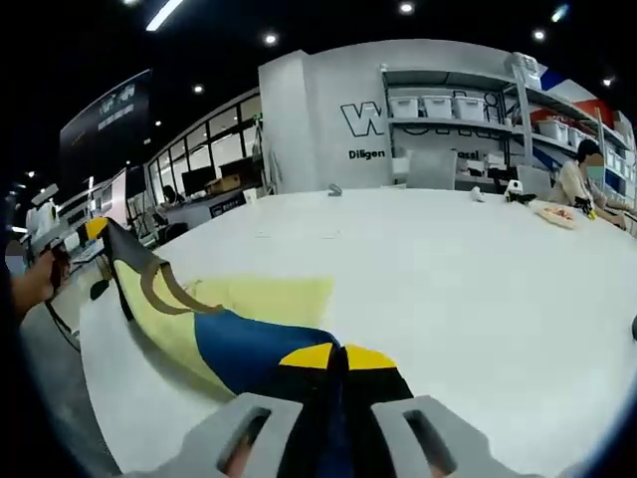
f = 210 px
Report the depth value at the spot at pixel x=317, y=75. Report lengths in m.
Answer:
~2.138 m
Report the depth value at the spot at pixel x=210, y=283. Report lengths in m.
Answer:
~0.350 m
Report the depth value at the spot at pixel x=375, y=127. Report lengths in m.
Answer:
~2.276 m
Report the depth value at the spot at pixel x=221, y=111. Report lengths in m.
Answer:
~3.230 m
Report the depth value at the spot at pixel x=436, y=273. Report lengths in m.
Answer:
~0.301 m
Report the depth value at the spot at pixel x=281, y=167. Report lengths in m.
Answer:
~2.657 m
